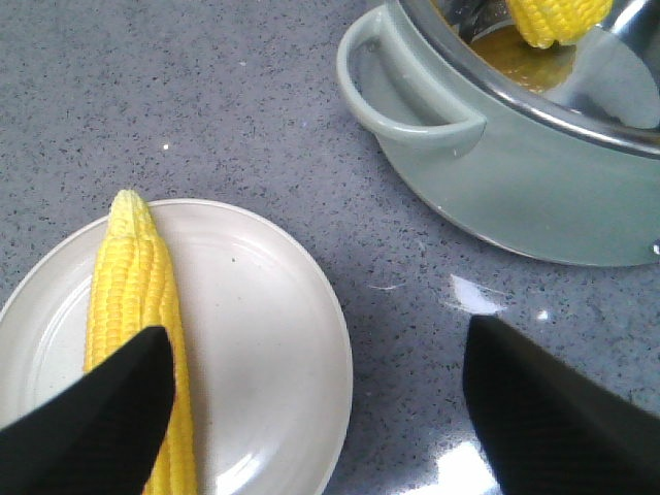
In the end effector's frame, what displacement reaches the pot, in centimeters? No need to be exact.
9 right; 2 up; 10 forward
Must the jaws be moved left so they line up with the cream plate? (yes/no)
Yes
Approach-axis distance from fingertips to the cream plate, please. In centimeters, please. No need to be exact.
14
